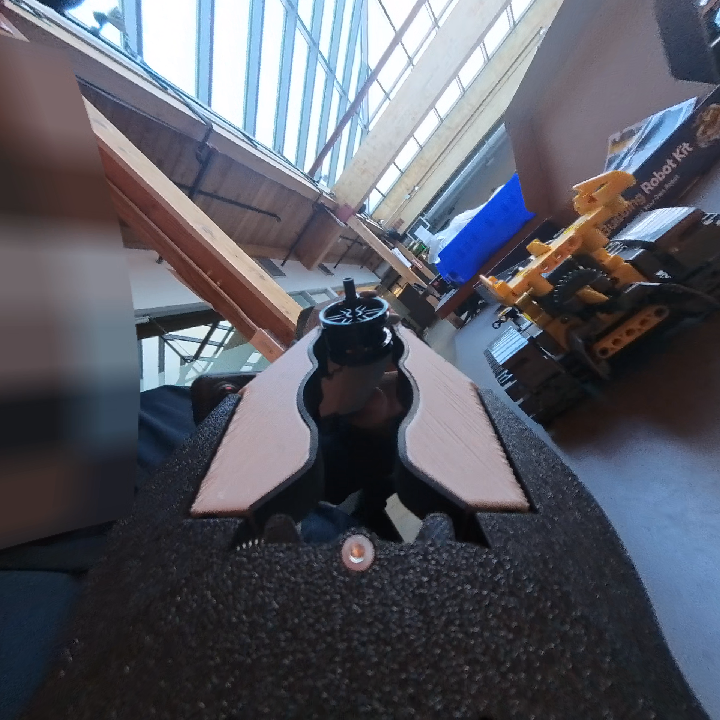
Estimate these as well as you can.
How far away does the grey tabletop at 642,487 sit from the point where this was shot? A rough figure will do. 5 in from the camera.
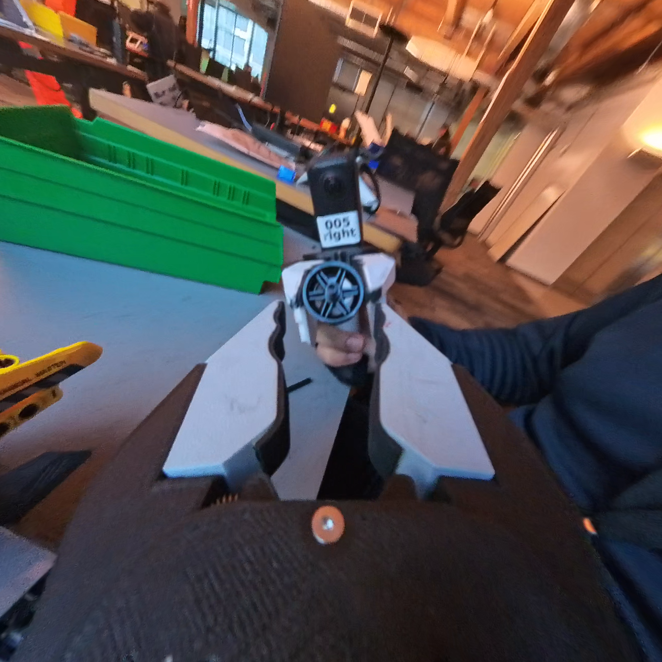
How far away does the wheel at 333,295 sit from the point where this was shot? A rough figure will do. 5 in from the camera.
